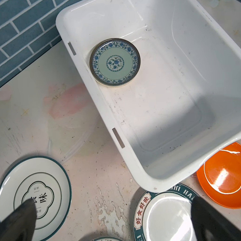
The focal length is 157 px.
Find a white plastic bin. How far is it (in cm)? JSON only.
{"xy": [174, 105], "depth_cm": 44.8}
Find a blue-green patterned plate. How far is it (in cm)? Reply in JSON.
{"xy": [114, 62], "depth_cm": 47.4}
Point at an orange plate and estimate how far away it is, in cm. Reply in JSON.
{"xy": [229, 176], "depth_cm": 39.4}
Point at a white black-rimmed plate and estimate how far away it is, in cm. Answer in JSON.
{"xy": [39, 179], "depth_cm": 40.0}
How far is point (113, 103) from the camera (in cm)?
45.4
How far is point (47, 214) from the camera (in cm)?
37.8
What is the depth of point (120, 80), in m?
0.46
